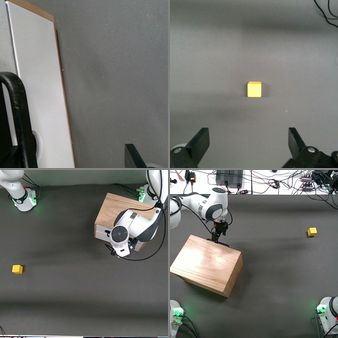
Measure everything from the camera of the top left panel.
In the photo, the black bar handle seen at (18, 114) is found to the left of the gripper.
